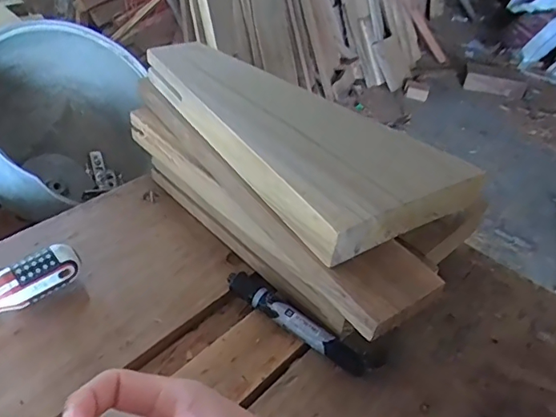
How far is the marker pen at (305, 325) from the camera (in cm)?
41.0
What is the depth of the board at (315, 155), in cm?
44.9
